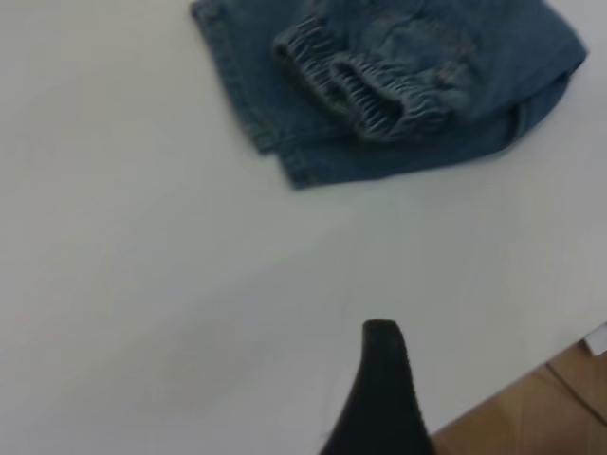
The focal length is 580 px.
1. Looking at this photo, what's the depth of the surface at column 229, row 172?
49.7 cm
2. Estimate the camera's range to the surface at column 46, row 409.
40.9 cm
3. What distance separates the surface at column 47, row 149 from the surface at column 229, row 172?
15.9 cm
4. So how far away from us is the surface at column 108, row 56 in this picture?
55.2 cm
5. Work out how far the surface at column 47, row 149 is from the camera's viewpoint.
50.6 cm
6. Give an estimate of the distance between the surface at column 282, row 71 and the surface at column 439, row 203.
18.5 cm
